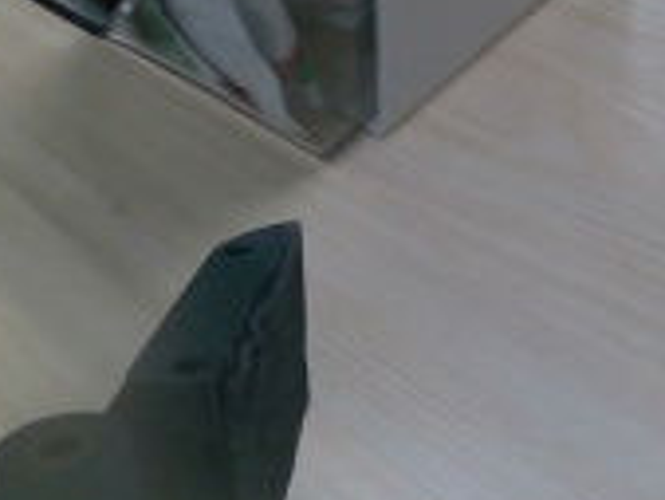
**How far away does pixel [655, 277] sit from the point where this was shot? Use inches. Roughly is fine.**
Estimated at 8 inches.

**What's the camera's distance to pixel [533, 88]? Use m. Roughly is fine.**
About 0.25 metres.

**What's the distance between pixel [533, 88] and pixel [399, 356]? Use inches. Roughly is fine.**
Just about 4 inches.

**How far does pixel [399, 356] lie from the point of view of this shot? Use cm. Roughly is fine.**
Its depth is about 20 centimetres.

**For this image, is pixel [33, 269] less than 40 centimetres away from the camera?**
yes

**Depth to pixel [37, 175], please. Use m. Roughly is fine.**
Depth: 0.27 metres.

